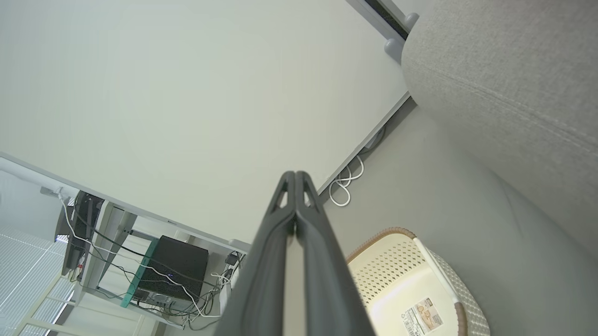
The camera depth at the surface at (419, 136) is 704 millimetres.
In the real scene, the surface at (489, 297) and the surface at (419, 136) are separated by 454 millimetres, point to point.
The z-distance from the camera to the surface at (249, 70) is 641 millimetres.
The estimated depth of the surface at (192, 314) from the camera is 1733 millimetres.
